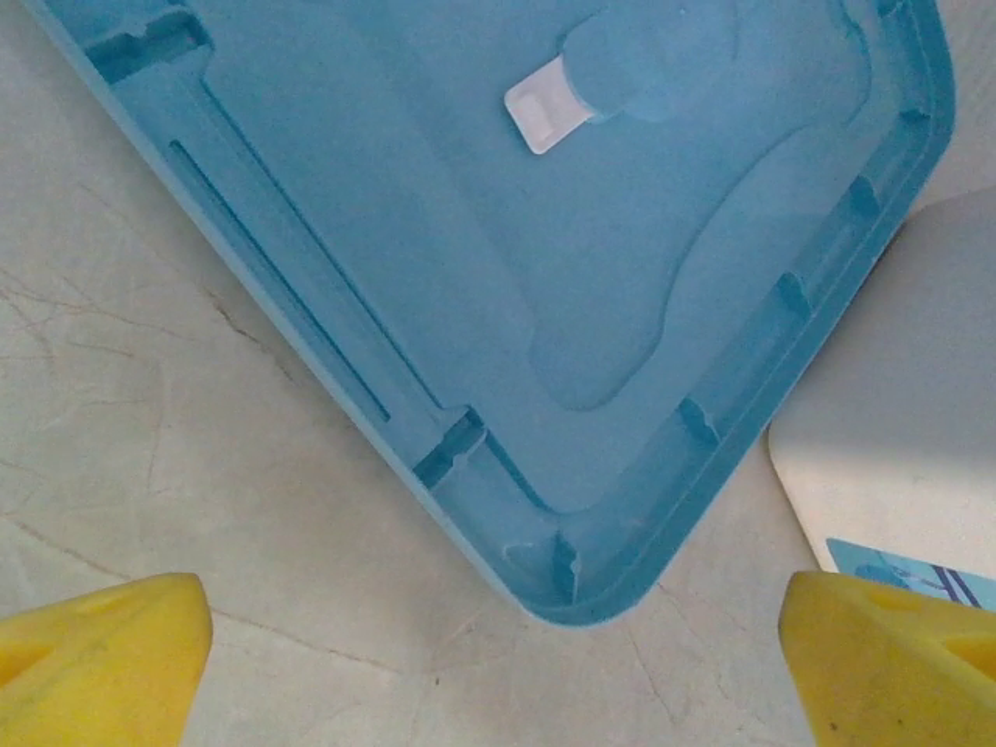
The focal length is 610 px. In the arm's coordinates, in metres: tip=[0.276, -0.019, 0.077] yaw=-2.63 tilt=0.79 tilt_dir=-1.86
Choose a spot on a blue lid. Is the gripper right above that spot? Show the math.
Blue lid: at (623, 280)
Spot straight below the gripper: (346, 543)
Error right in the picture ≈ 0.086 m
Error up in the picture ≈ 0.070 m
Picture right, in the arm's axes = (cos(yaw), sin(yaw)) = (cos(-2.63), sin(-2.63)) = (-0.872, -0.490)
Picture up, in the arm's axes = (-sin(yaw), cos(yaw)) = (0.490, -0.872)
Move = error right · picture right + error up · picture up = 0.086 · (-0.872, -0.490) + 0.070 · (0.490, -0.872) = (-0.041, -0.103) m
Target = tip + move = (0.276, -0.019) + (-0.041, -0.103) = (0.235, -0.122) m
Length of the move = √((-0.041)² + (-0.103)²) = 0.111 m
Lined up (within 0.02 m)? 0.111 ≥ 0.02, so no
